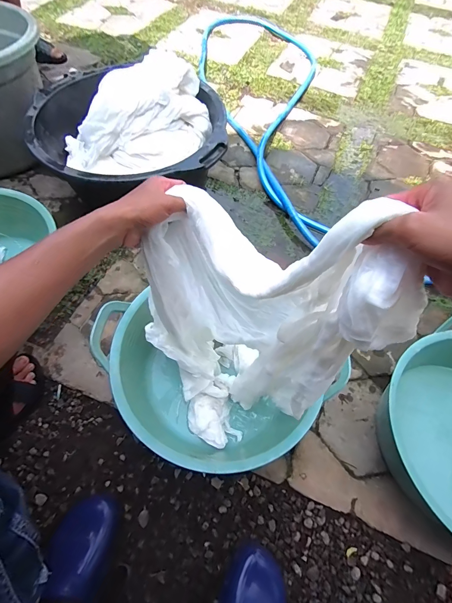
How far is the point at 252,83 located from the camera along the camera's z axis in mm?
1361

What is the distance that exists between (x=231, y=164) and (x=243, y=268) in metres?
0.778

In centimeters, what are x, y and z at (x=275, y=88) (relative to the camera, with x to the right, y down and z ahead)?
(22.6, -96.6, 135.0)

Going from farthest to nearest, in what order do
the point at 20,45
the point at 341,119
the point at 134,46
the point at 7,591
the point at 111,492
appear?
the point at 134,46 → the point at 341,119 → the point at 20,45 → the point at 111,492 → the point at 7,591

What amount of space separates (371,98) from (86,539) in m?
1.813

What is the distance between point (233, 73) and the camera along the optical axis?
4.543 feet

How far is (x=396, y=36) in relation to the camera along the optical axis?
1688mm

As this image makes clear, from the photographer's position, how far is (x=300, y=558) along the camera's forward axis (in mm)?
554

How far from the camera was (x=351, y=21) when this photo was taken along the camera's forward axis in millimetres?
1764

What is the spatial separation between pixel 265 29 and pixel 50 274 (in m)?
1.973

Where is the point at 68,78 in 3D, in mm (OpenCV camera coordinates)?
(-454, -641, 858)

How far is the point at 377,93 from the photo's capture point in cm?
137.2

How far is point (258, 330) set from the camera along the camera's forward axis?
52.8 centimetres

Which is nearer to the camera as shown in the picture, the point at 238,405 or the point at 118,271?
the point at 238,405

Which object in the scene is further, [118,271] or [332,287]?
[118,271]

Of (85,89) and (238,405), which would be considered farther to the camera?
(85,89)

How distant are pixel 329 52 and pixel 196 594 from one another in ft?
6.973

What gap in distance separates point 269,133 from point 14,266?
3.524 feet

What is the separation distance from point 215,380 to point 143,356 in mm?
167

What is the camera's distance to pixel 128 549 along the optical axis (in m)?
0.549

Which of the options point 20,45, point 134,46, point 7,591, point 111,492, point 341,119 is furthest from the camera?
point 134,46

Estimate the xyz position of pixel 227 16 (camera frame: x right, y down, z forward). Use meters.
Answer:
(0.008, -1.586, 1.660)

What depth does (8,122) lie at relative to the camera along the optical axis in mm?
866
